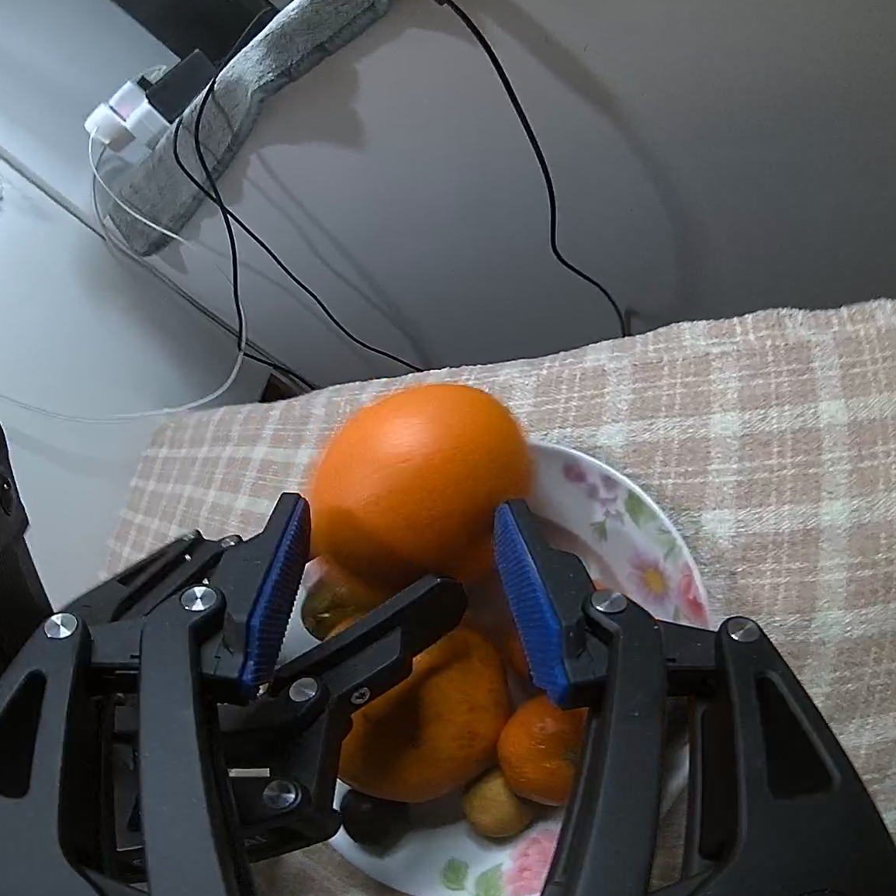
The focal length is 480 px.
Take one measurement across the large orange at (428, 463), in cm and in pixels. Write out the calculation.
Actual span: about 5.9 cm
Edge pixels: (371, 584), (466, 386)
Span in pixels = sqrt((466 - 371)^2 + (584 - 386)^2) = 220 px
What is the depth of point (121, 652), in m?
0.064
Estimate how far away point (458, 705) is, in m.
0.109
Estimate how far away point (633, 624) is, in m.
0.067
